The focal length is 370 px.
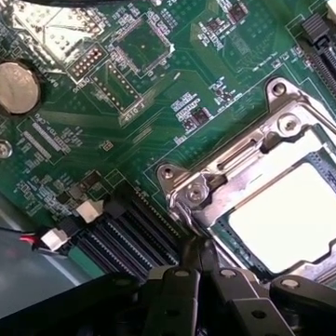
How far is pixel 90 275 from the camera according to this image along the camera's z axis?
0.173 m

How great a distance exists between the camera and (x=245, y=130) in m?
0.147

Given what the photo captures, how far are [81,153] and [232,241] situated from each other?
7.7 centimetres

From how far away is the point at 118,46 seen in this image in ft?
0.450

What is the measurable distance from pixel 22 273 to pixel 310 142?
131mm

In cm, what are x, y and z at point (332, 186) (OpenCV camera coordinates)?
(6.8, 0.8, 15.1)

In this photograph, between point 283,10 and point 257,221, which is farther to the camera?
point 257,221

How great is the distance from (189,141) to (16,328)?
0.093m

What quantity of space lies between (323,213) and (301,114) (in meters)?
0.044

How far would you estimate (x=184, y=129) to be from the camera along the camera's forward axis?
0.488 feet

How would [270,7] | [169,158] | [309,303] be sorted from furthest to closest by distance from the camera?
[169,158] > [270,7] > [309,303]

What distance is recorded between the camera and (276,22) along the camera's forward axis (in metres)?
0.132

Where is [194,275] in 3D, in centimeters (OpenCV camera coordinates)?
(0.8, 3.2, 11.3)

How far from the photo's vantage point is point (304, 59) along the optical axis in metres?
0.137

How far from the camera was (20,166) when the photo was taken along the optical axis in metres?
0.156

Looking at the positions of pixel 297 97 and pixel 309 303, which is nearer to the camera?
pixel 309 303

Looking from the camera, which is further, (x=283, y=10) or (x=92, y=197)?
(x=92, y=197)

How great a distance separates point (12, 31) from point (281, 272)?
0.150 m

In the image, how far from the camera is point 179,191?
0.506 feet

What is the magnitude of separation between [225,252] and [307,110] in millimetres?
70

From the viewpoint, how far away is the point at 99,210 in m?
0.145

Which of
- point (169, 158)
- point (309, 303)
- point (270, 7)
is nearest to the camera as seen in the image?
point (309, 303)

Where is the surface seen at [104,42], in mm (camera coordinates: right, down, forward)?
(-24, -48, 137)
